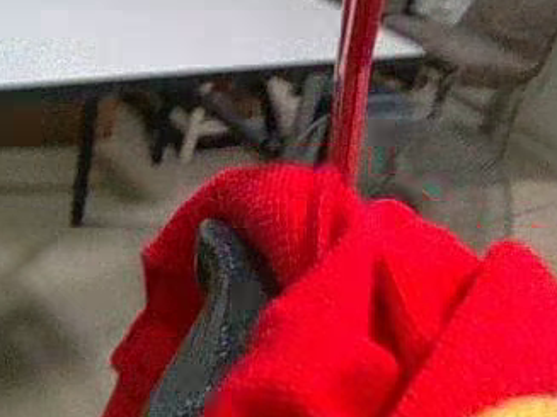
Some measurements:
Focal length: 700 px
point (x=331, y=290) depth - 6.9 cm
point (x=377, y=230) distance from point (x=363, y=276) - 0.9 cm
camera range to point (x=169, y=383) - 7.4 cm
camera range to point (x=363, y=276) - 7.2 cm
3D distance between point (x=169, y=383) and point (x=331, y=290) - 2.0 cm
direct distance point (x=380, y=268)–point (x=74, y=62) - 59.5 cm
